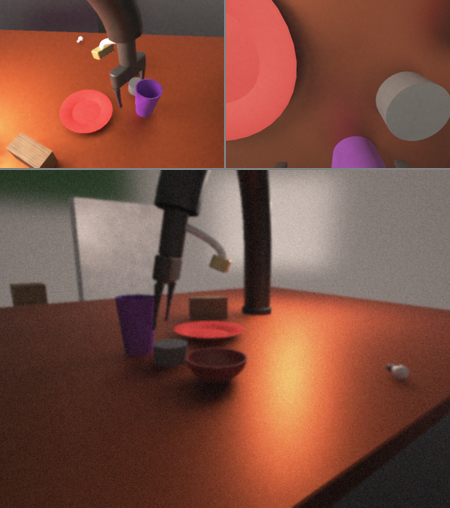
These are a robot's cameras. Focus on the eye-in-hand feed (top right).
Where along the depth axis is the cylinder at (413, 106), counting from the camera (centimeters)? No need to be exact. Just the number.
13

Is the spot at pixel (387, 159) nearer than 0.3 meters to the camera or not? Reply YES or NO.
YES

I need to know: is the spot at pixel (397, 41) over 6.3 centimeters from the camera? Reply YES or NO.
YES

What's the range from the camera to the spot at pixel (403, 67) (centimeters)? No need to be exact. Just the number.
15

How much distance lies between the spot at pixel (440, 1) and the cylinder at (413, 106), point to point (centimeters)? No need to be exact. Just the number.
9

